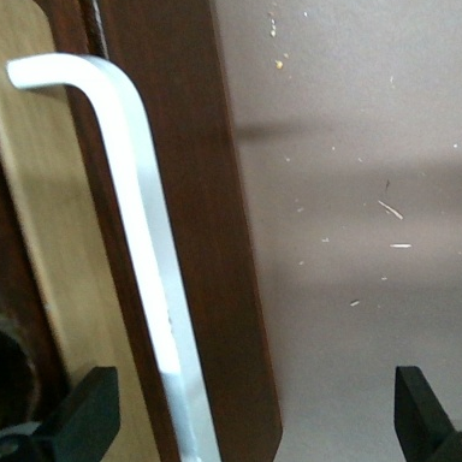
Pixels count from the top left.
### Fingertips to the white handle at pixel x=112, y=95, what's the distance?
0.107 m

